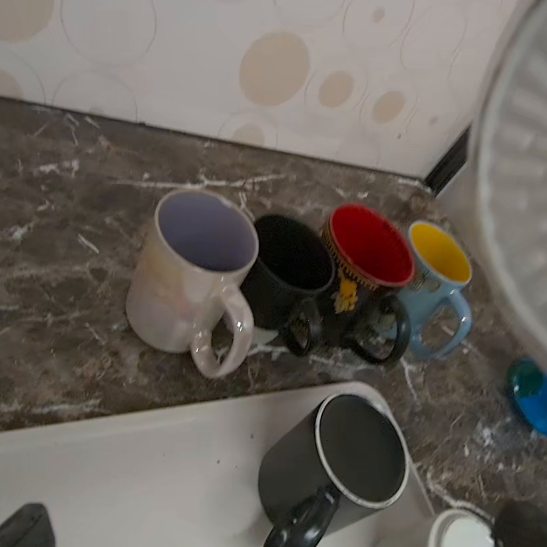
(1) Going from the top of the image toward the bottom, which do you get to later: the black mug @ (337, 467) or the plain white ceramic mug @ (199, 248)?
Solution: the black mug
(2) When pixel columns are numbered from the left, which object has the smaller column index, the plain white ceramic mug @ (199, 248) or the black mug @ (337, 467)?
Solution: the plain white ceramic mug
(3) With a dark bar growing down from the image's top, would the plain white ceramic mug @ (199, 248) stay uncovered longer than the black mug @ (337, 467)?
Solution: no
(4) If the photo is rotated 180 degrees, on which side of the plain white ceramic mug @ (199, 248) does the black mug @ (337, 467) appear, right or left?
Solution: left
